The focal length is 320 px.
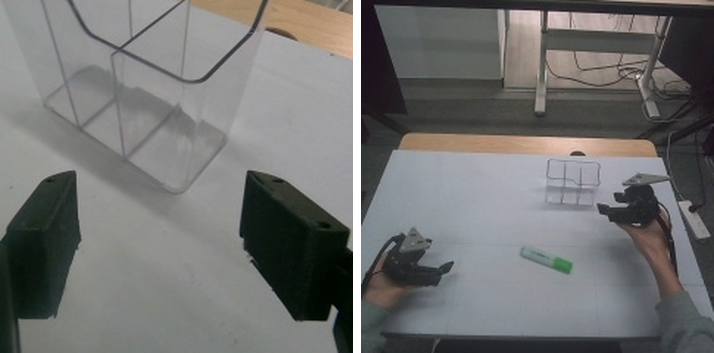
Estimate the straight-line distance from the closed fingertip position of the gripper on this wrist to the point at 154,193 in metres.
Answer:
0.08

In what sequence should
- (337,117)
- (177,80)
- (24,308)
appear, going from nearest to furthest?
(24,308), (177,80), (337,117)

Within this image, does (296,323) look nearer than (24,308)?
No

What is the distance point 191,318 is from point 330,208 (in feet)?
0.34

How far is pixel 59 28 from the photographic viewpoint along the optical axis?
145mm

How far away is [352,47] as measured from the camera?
306 mm

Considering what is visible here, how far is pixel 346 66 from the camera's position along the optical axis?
26.5cm

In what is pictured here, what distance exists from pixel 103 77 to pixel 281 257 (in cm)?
11.4

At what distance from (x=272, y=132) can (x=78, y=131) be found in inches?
5.18

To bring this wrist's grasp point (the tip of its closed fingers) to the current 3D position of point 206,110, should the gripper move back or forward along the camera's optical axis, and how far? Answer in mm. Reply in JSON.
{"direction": "forward", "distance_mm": 30}

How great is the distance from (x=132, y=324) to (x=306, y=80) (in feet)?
0.69

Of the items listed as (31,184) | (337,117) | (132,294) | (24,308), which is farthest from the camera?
(337,117)

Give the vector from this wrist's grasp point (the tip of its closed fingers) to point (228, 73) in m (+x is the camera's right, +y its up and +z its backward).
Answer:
(0.029, 0.050, -0.027)

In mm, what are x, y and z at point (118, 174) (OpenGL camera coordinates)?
(-37, 1, -199)

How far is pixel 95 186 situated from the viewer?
0.19 m

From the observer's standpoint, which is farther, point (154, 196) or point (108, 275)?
point (154, 196)

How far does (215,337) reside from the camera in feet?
0.51

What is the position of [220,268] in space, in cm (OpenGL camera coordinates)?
(2.2, -4.8, -17.3)

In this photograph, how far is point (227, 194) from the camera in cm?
19.7

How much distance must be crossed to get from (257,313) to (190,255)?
4.2cm

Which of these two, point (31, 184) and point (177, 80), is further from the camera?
point (31, 184)

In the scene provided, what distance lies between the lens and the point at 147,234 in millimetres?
179

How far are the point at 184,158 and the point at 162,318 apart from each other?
0.264ft

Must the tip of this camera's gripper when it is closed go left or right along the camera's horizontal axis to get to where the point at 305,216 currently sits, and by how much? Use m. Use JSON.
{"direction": "right", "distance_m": 0.036}

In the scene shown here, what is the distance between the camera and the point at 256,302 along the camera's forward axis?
166mm

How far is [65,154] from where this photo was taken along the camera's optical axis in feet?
0.67

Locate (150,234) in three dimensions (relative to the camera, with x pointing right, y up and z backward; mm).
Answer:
(-15, -33, -179)
